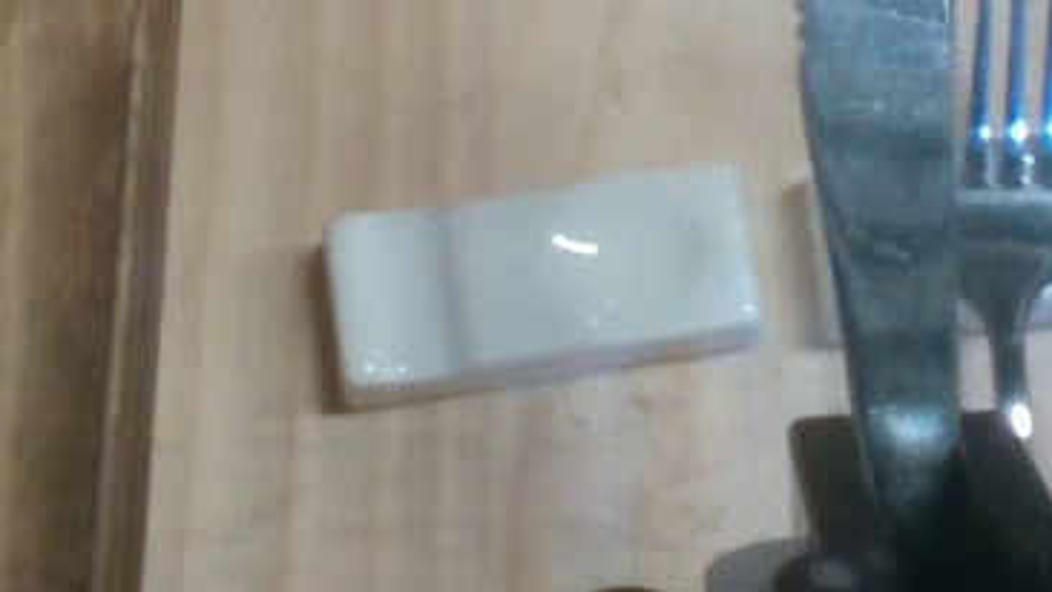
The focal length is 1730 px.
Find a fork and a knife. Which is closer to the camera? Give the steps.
Fork: at (1016, 116), depth ≈ 30.4 cm
Knife: at (869, 87), depth ≈ 16.6 cm
Comparison: 16.6 < 30.4
Closer: knife
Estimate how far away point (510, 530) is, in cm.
30.4
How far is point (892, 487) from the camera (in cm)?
16.9
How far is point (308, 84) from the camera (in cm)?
32.6
